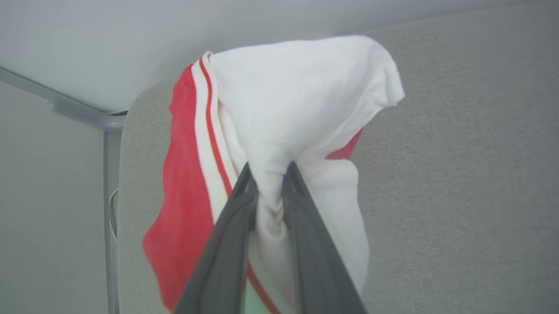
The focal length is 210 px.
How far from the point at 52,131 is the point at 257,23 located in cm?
59.6

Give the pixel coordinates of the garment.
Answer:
[301, 96]

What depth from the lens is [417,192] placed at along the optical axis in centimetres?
23.7

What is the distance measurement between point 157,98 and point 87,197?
492 mm

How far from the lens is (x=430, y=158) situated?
24.3 cm

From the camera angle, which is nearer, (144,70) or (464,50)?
(464,50)

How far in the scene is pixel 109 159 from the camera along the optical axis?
69.5 cm

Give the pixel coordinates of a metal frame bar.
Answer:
(66,107)

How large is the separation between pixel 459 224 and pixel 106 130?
0.927m

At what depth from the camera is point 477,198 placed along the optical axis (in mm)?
226

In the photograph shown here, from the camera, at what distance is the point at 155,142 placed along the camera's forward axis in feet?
1.039

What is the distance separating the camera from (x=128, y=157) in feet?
1.069

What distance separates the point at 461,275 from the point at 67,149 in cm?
86.2

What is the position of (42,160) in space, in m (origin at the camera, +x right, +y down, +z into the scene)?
(-0.581, 0.023, 0.499)

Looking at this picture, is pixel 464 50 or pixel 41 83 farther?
pixel 41 83

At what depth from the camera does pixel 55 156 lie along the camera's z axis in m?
0.532

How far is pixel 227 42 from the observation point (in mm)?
486

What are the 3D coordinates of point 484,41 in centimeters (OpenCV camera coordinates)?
(28.7, -15.2, 27.7)

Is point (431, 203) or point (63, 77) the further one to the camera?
point (63, 77)
